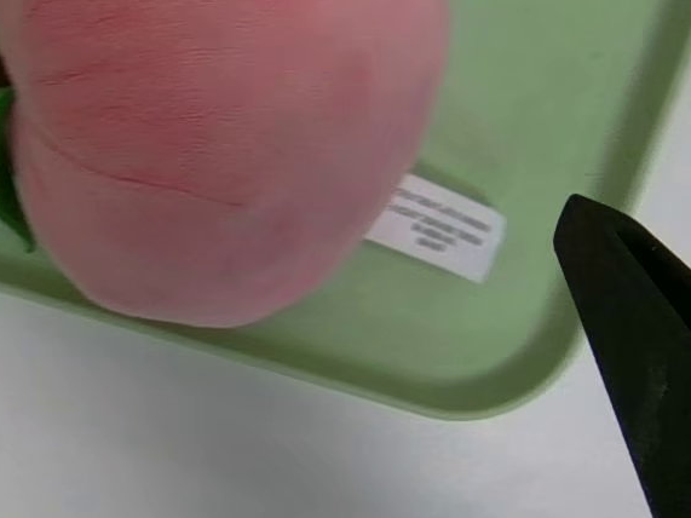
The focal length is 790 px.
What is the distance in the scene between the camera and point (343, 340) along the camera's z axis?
0.788 feet

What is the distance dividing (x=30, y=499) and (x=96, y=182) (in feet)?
0.456

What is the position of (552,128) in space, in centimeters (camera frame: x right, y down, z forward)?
(5.6, -3.7, 23.7)

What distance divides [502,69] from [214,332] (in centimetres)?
11.1

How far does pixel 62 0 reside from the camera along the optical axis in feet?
0.457

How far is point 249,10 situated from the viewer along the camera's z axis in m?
0.143

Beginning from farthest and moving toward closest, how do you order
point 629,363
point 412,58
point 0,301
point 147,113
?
1. point 0,301
2. point 412,58
3. point 147,113
4. point 629,363

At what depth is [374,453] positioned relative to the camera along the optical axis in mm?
249

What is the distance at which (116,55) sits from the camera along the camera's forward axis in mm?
141

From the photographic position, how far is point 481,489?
255 mm

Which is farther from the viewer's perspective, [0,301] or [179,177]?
[0,301]

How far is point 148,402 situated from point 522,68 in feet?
0.480

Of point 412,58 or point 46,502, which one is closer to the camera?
point 412,58

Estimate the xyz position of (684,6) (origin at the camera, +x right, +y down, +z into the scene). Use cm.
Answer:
(8.9, -6.8, 23.3)

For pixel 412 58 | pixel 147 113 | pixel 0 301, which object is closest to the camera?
pixel 147 113

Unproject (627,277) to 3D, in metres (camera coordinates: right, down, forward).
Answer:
(0.034, 0.002, 0.108)

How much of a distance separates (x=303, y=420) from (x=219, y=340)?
0.120 feet

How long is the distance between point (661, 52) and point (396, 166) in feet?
0.324

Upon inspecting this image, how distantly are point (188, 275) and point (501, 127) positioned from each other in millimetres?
112

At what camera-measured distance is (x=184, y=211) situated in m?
0.152

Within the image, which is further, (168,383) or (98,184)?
(168,383)

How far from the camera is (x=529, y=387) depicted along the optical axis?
0.243m

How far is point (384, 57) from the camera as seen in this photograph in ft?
0.528
